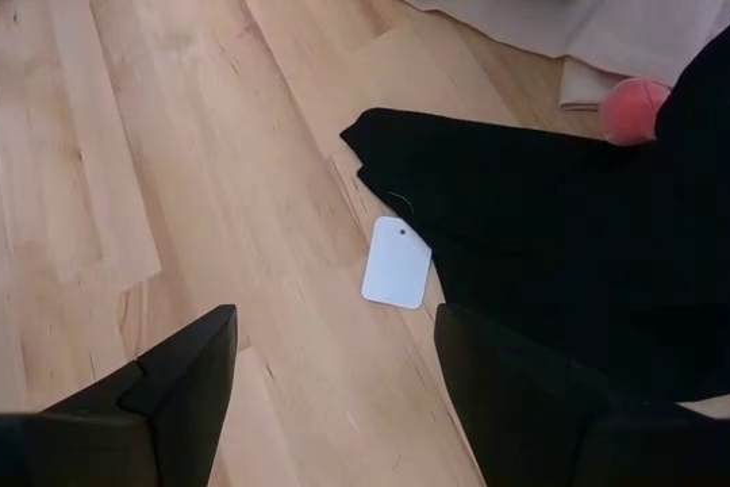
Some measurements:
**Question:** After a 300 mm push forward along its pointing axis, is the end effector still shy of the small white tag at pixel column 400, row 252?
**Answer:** no

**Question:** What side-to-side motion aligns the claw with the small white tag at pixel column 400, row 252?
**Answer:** 48 mm to the right

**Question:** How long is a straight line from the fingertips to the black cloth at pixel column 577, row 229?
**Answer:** 183 mm

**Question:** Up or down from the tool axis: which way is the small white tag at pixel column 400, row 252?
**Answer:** down

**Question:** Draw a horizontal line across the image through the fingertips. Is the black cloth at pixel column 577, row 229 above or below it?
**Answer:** above

